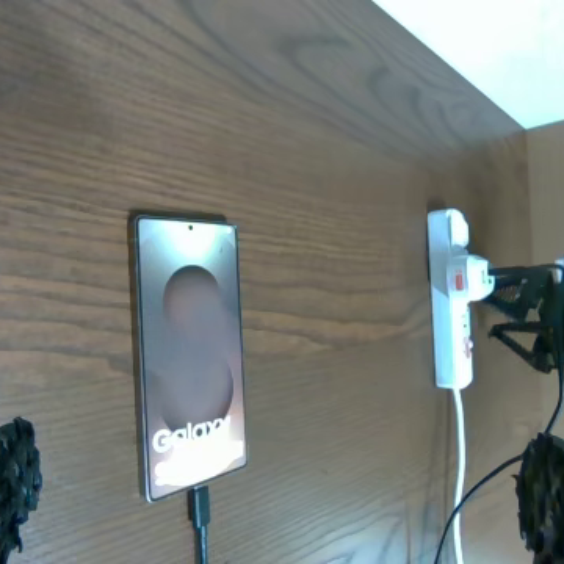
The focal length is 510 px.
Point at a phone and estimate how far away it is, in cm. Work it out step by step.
Pixel: (188, 320)
Opposite edges: (183, 218), (195, 484)
Apparent size = √((195 - 183)² + (484 - 218)²) = 266 px
Actual size ≈ 16.1 cm
Depth = focal length · actual size / apparent size = 510 · 16.1 / 266 = 30.9 cm
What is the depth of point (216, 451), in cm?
31.9
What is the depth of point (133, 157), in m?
0.297
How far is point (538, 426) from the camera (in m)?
0.888
